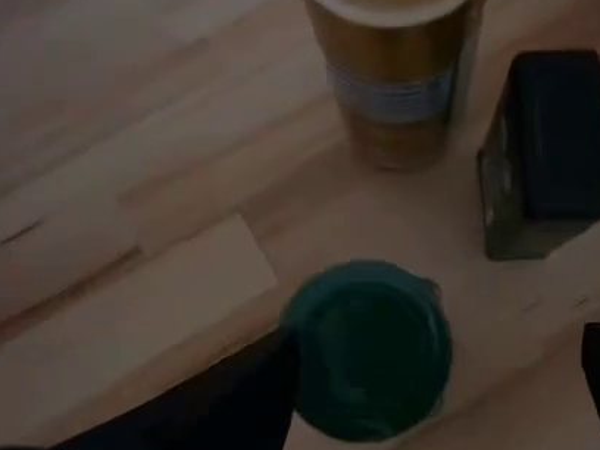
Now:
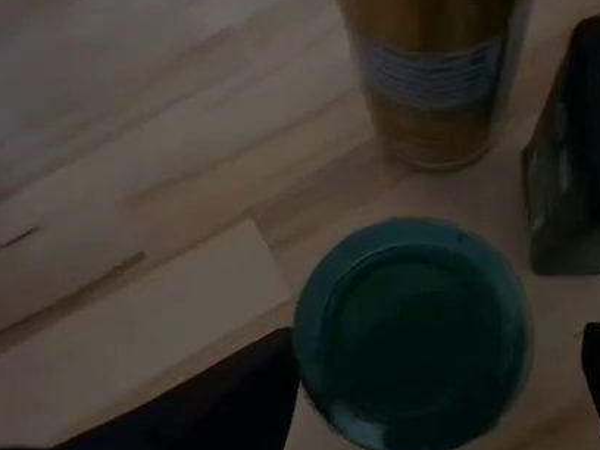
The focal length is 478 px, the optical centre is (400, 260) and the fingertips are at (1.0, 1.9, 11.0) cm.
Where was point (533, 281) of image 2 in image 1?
[488, 265]
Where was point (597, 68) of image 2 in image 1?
[530, 95]
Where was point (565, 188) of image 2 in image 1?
[508, 190]
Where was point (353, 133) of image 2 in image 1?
[328, 133]
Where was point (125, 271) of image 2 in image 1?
[124, 262]
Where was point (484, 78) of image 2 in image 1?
[440, 99]
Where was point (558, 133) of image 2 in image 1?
[502, 144]
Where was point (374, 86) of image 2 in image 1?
[346, 103]
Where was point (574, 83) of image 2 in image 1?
[512, 106]
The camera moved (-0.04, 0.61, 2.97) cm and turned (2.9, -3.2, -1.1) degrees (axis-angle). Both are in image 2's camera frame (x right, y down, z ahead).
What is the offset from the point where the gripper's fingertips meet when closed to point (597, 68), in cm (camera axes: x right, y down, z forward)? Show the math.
Match in image 1: (530, 95)
Lens distortion: small
Without the rotation = (530, 95) rotated by (-2.9, 3.2, 1.1) degrees = (560, 122)
Shift in y = 122 − 68 = 54 px
Pixels from centre = 122 − 260 = -138 px
Depth = (focal length × move down − pixels from centre × move ahead) ÷ shift = (478 × 0.61 − (-138) × 2.97) ÷ 54 = (291.58 − (-409.86)) ÷ 54 = 701.44 ÷ 54 = 13.0 cm
Right of the camera = (x − centre x) × depth ÷ focal length = (597 − 400) × 13.0 ÷ 478 = 5.4 cm
Down from the camera = (y − centre y) × depth ÷ focal length = (68 − 260) × 13.0 ÷ 478 = -5.2 cm
From the fingertips = (right, down, depth) − fingertips = (5.4, -5.2, 13.0) − (1.0, 1.9, 11.0) = (4.4, -7.1, 2.0) cm
Is that point where the fingertips would close? no
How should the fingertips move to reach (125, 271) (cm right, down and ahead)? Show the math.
Match in image 1: (124, 262)
Lens distortion: small
Without the rotation = (124, 262) rotated by (-2.9, 3.2, 1.1) degrees = (158, 281)
Shift in x = 158 − 125 = 33 px
Pixels from centre = 158 − 400 = -242 px
Depth = (focal length × move right − pixels from centre × move ahead) ÷ shift = (478 × (-0.04) − (-242) × 2.97) ÷ 33 = (-19.12 − (-718.74)) ÷ 33 = 699.62 ÷ 33 = 21.2 cm
Right of the camera = (x − centre x) × depth ÷ focal length = (125 − 400) × 21.2 ÷ 478 = -12.2 cm
Down from the camera = (y − centre y) × depth ÷ focal length = (271 − 260) × 21.2 ÷ 478 = 0.5 cm
From the fingertips = (right, down, depth) − fingertips = (-12.2, 0.5, 21.2) − (1.0, 1.9, 11.0) = (-13.2, -1.4, 10.2) cm
Is that point where the fingertips would close? no
